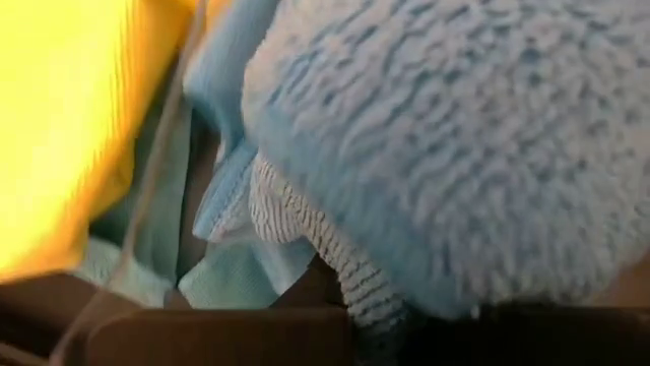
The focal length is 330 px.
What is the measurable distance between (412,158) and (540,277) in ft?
0.100

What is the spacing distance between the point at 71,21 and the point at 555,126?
159 mm

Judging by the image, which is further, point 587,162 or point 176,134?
point 176,134

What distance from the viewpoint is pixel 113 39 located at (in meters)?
0.121

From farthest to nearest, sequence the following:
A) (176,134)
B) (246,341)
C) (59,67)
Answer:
(176,134) > (59,67) > (246,341)

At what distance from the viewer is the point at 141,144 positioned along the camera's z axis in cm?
18.6

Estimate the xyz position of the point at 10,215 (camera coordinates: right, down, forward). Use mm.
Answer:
(-124, 11, 127)

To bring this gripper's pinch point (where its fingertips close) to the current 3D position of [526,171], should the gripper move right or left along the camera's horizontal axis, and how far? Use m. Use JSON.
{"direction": "right", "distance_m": 0.025}

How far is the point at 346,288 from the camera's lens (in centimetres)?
6.4

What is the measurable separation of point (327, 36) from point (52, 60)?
121mm

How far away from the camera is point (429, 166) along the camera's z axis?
0.059 metres

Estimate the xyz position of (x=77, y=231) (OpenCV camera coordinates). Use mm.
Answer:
(-114, 20, 148)

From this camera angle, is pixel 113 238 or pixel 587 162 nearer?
pixel 587 162

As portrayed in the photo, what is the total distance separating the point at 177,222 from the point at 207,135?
0.055 m

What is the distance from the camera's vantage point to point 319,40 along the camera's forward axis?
0.212 ft

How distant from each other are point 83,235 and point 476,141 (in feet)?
0.584

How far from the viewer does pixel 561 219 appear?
0.188 feet

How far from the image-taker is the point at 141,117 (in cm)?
14.3

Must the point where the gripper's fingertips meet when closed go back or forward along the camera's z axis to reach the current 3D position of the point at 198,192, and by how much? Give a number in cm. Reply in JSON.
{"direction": "forward", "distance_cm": 8.3}

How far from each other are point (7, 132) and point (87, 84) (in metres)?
0.038

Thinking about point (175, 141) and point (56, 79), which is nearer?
point (56, 79)

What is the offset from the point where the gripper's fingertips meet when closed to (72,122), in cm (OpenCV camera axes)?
(-10.8, -4.4, 1.5)

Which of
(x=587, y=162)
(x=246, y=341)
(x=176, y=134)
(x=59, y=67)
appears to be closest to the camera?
(x=246, y=341)

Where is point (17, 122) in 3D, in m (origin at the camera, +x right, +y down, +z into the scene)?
(-0.119, -0.025, 0.126)

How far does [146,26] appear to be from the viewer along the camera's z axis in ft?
0.405

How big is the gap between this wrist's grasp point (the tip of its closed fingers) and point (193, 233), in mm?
126

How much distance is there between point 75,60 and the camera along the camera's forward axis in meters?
0.122
